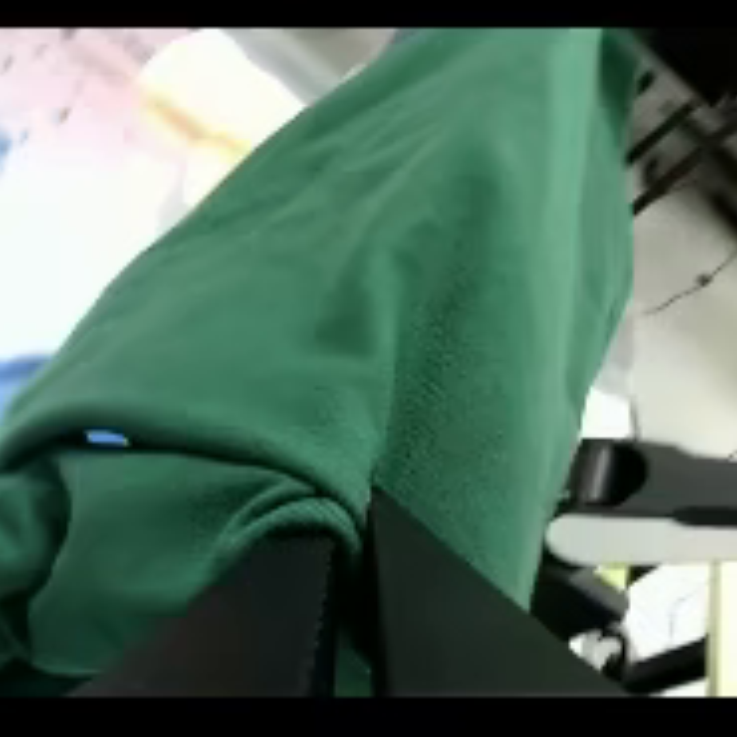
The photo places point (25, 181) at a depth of 30 inches.
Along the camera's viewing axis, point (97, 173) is 32 inches out.
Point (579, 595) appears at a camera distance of 29 inches.
